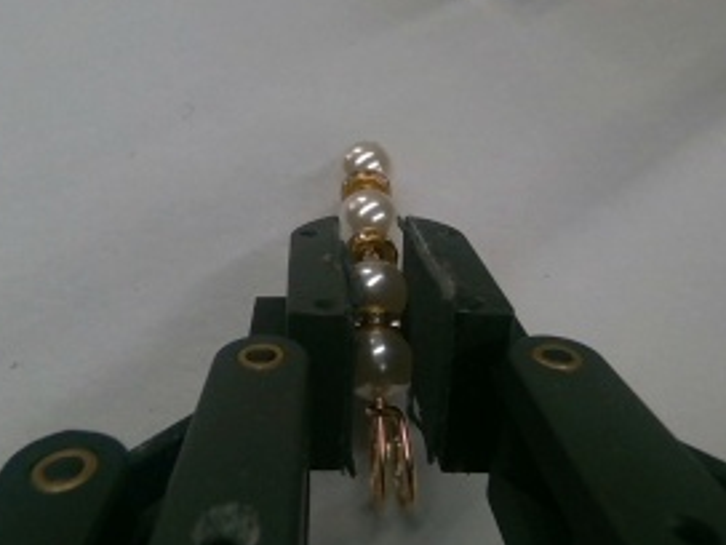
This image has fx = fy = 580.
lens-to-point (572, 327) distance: 12 cm
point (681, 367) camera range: 11 cm
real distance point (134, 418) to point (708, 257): 12 cm
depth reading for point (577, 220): 13 cm
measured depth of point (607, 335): 12 cm
